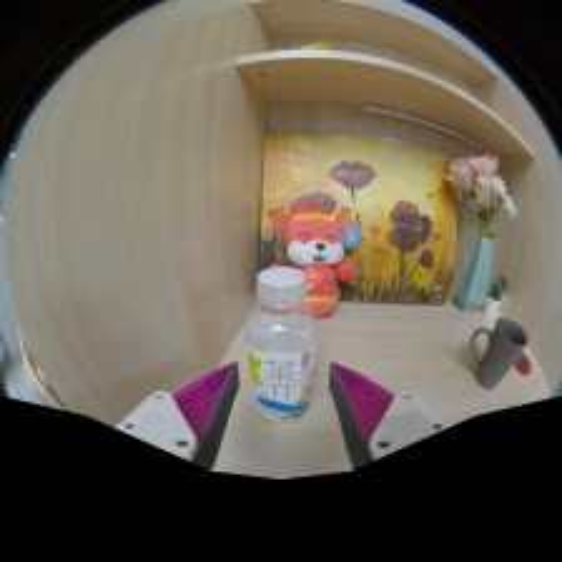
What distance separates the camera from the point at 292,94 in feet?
1.22

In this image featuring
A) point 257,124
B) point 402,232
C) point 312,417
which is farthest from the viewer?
point 402,232

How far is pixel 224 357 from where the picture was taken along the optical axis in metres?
0.34

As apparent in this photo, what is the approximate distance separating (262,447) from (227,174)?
14.50 inches

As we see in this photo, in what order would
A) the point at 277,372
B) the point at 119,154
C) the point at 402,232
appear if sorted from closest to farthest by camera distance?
the point at 119,154 → the point at 277,372 → the point at 402,232

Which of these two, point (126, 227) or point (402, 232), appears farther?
point (402, 232)

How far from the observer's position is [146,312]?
0.544 ft

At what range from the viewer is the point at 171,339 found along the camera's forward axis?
0.671 ft

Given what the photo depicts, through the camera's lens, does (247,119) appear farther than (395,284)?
No

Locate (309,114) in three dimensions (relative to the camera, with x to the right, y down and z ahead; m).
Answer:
(0.073, -0.428, 0.440)

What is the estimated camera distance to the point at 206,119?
20.7 cm

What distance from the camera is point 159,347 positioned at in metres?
0.18

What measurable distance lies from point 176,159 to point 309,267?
0.950ft

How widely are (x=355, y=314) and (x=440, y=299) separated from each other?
0.822 feet

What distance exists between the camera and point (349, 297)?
1.606ft

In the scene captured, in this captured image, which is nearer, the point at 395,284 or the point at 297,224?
the point at 297,224

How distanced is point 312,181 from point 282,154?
101 millimetres

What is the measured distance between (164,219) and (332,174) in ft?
1.29

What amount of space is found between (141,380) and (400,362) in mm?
361

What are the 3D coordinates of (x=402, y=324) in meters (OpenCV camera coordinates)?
(0.254, 0.094, 0.405)

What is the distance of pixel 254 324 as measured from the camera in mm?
185

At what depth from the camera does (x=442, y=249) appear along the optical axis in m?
0.43

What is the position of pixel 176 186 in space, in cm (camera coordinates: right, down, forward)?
(-10.5, -9.4, 18.9)
